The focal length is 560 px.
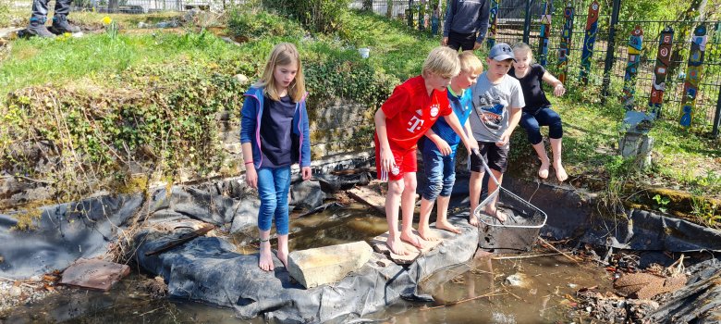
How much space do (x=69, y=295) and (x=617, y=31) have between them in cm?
871

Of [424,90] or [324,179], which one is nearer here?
[424,90]

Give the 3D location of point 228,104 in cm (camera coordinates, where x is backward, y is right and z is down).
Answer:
(-612, -144, -63)

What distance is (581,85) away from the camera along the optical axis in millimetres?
8844

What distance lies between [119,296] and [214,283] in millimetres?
824

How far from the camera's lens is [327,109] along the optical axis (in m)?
7.03

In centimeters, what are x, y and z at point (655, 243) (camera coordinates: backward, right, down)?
(-537, 284, 78)

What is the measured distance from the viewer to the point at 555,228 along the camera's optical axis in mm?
5930

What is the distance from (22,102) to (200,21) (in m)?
5.55

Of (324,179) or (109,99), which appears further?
(324,179)

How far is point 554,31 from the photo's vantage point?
33.2ft

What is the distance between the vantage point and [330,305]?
420cm

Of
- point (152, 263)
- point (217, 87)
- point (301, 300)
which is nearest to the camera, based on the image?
point (301, 300)

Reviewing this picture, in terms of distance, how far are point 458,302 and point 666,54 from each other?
521 centimetres

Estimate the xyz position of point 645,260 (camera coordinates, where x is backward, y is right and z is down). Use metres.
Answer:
(-5.32, 2.72, 0.94)

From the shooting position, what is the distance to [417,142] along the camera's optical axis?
4.67 metres

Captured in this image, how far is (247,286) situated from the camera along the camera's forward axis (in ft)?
14.0

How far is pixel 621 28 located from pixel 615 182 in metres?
5.77

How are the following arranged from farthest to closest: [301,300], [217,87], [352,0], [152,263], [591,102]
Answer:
[352,0]
[591,102]
[217,87]
[152,263]
[301,300]

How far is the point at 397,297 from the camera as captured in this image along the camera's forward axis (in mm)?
4555

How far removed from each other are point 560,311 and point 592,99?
505 cm

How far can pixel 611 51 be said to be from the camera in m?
8.50

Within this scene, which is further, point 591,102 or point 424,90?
point 591,102
